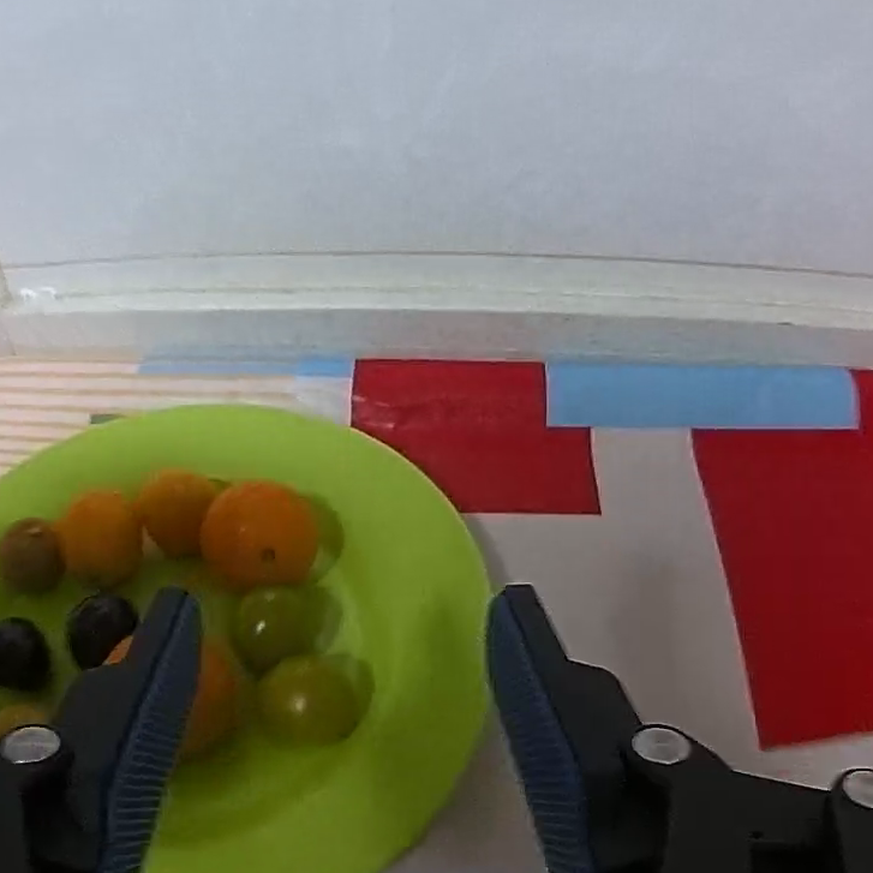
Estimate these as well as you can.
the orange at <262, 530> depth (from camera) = 23.6 cm
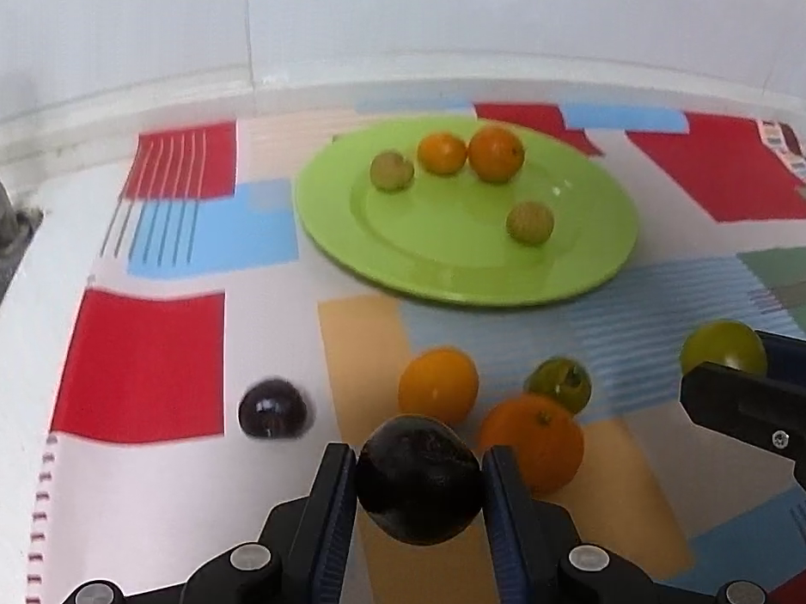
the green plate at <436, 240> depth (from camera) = 30.7 cm
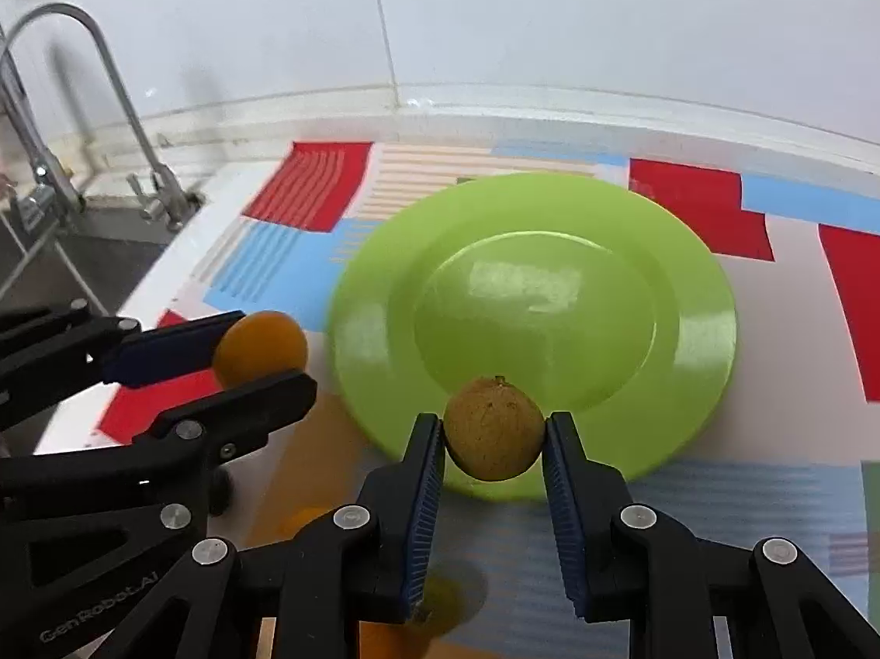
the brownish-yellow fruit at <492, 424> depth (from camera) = 10.3 cm
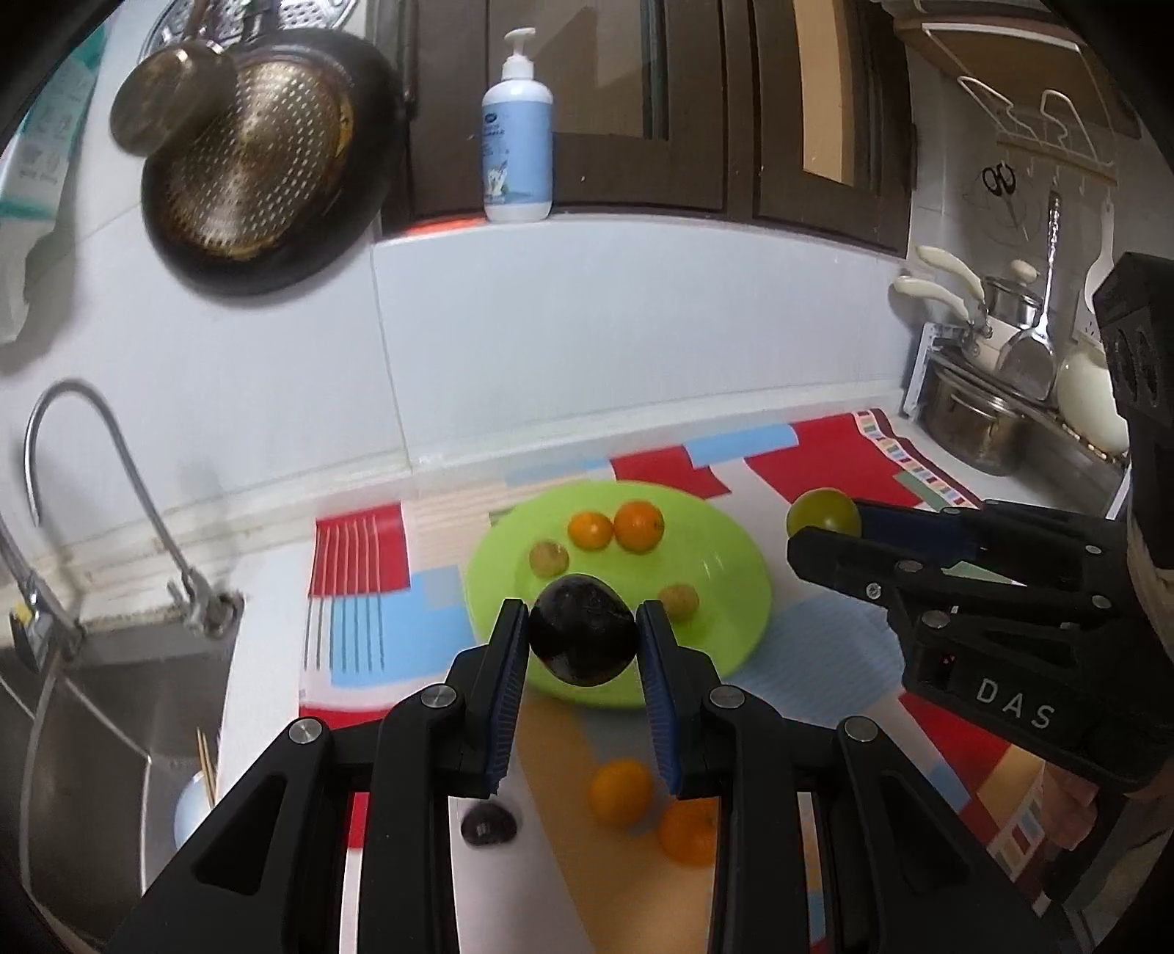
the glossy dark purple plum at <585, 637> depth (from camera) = 10.3 cm
